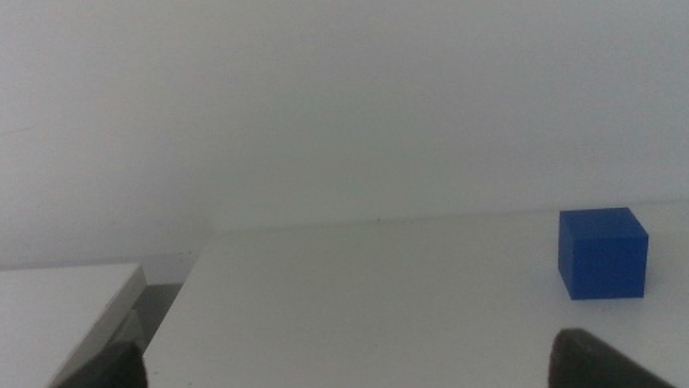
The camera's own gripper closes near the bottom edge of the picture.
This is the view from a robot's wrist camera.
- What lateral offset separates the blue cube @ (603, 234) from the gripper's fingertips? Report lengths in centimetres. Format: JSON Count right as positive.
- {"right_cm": 19}
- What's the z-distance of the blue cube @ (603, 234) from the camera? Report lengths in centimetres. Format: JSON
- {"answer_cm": 47}
